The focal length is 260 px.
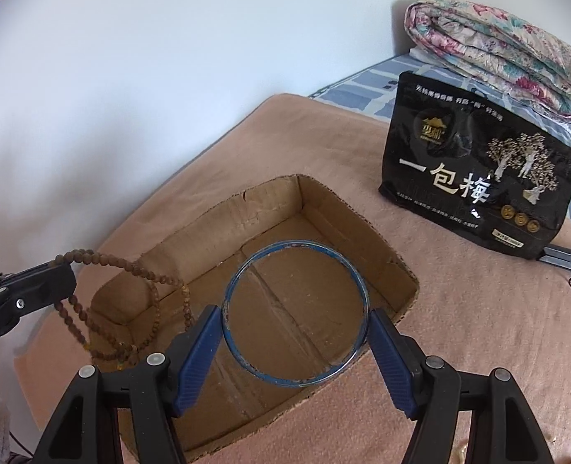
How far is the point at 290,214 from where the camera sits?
11.23 inches

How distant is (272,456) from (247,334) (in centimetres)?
11.8

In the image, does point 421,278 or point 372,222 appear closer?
point 421,278

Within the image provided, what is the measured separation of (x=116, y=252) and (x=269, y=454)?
31.5 centimetres

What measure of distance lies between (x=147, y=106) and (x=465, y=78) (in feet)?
3.029

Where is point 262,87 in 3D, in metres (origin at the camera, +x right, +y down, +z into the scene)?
(-0.047, -0.284, 0.445)

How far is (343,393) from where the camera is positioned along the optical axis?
0.179m

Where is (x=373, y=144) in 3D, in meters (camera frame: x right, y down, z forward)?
(0.134, -0.134, 0.358)

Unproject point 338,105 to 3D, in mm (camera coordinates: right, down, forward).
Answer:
(109, -267, 482)

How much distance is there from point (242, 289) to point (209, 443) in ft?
0.512

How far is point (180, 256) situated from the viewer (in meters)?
0.238

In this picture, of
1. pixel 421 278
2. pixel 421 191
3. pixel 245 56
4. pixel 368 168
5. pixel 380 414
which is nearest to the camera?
pixel 380 414

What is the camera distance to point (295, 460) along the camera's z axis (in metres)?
0.148

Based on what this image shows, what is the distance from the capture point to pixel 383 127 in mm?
377

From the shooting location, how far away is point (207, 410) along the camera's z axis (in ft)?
0.582

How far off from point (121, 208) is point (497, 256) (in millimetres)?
537

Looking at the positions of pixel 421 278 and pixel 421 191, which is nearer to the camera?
pixel 421 278

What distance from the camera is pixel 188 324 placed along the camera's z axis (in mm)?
225

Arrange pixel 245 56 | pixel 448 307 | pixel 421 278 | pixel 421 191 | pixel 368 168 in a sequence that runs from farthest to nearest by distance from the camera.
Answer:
pixel 245 56, pixel 368 168, pixel 421 191, pixel 421 278, pixel 448 307

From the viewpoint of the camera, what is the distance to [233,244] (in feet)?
0.875

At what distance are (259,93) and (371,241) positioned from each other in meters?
0.392

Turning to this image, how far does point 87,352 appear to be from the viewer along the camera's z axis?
0.225 m

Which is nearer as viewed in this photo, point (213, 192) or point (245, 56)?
point (213, 192)
